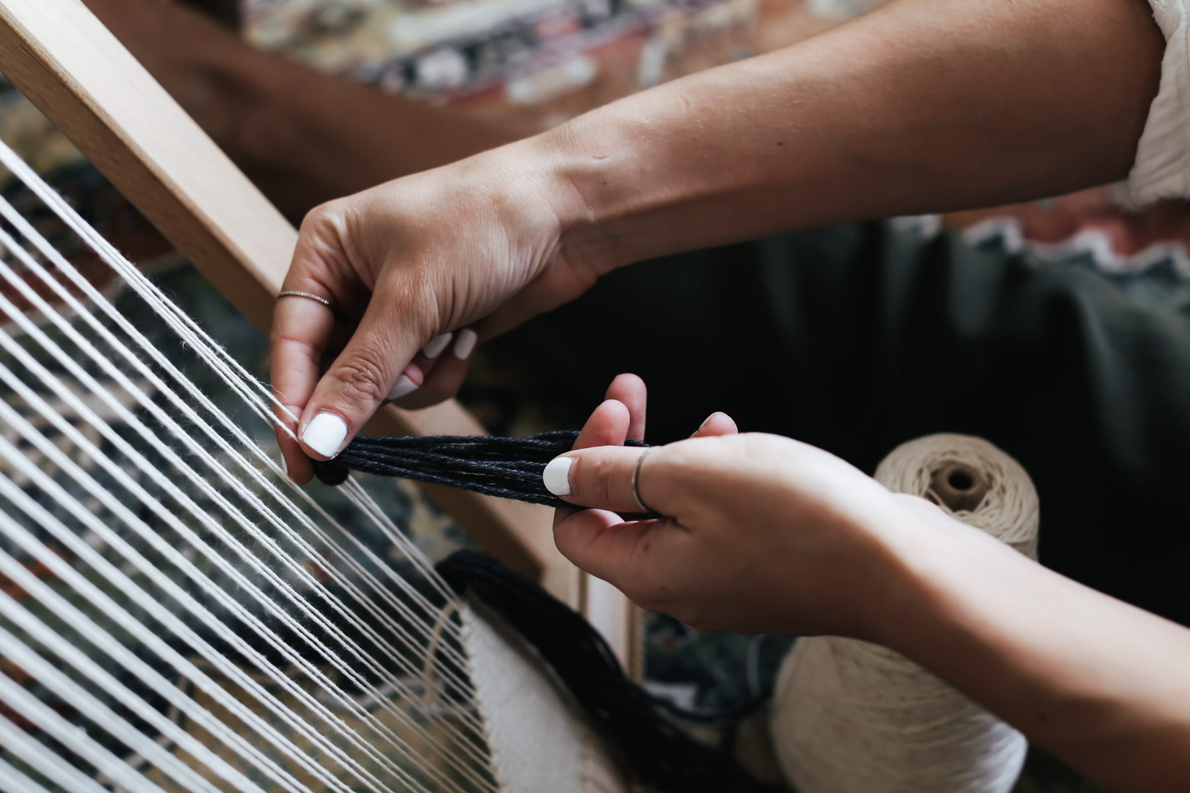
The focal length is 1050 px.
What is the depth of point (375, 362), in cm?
39.8
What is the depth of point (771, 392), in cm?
54.6
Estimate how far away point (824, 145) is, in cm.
45.3
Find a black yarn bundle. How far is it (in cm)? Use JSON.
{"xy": [459, 461], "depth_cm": 37.3}
